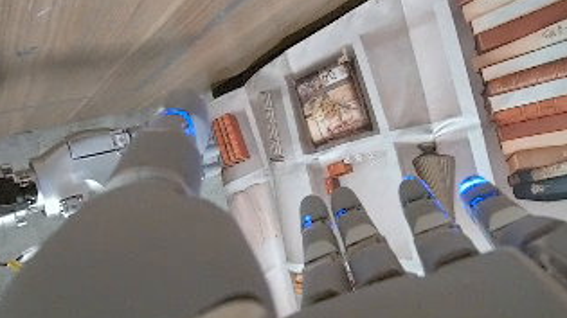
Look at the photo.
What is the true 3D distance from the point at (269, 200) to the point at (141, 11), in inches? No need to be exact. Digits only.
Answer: 21
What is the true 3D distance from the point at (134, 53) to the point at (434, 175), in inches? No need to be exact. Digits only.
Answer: 17
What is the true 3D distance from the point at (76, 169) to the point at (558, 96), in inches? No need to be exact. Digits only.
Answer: 22
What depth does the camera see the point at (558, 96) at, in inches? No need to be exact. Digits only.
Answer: 17
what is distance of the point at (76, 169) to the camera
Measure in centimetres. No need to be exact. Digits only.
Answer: 47
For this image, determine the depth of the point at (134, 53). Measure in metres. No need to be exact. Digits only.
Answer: 0.54
